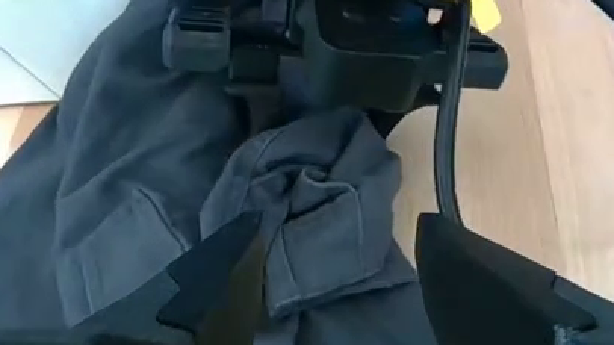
What's the depth of pixel 52,100 in this frame? Tell me briefly. Close to 419 mm.
Which is nearer in depth, pixel 440,264 or pixel 468,133? Answer in a sentence. Pixel 440,264 sits closer.
At what distance from the camera does pixel 527,326 appear? Answer in a sentence. The depth is 66 mm.
Depth to pixel 347,162, please. Answer in a sentence. That's 237 mm.
How far away does pixel 348,186 sit from the point where this was shot? Tell me briefly. Approximately 233 mm.
